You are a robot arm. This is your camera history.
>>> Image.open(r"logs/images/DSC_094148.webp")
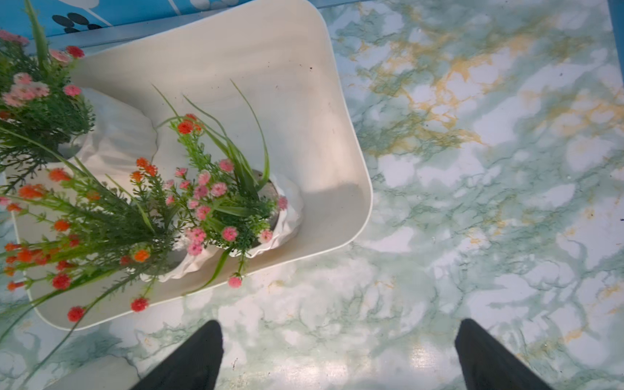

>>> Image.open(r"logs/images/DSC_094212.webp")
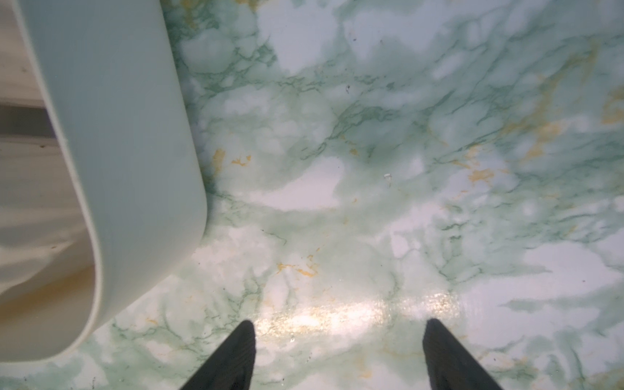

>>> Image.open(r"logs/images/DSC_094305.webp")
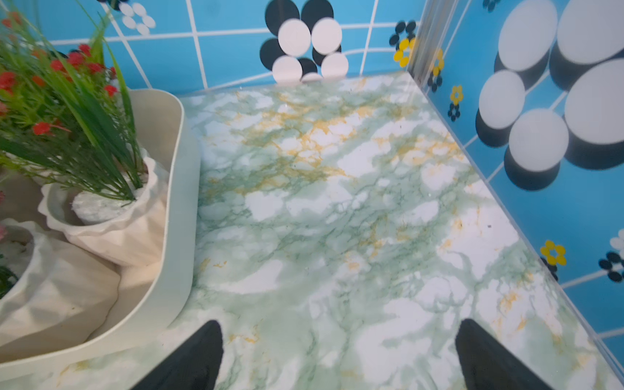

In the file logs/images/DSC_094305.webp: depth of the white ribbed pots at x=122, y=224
Roughly 21.4 cm from the viewpoint.
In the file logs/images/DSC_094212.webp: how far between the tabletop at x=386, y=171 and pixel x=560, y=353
The distance is about 15.1 cm.
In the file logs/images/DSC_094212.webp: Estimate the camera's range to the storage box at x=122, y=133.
Roughly 10.8 cm.
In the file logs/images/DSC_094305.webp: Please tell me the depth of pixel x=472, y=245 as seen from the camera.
Estimated at 28.7 cm.
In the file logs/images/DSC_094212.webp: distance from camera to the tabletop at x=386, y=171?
About 14.4 cm from the camera.
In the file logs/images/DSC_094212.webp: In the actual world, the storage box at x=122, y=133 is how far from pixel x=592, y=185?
That's roughly 23.4 cm.
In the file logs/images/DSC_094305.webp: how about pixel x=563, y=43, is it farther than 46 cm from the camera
No.
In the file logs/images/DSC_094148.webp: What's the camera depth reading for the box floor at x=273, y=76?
Its depth is about 33.6 cm.
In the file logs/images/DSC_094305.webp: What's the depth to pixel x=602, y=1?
The depth is 22.0 cm.
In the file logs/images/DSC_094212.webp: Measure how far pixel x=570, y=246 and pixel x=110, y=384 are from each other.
Best guess: 34.9 cm.
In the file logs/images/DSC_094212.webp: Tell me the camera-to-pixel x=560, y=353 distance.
Its depth is about 13.6 cm.
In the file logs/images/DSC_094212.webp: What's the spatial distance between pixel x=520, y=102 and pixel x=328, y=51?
Estimated: 10.9 cm.
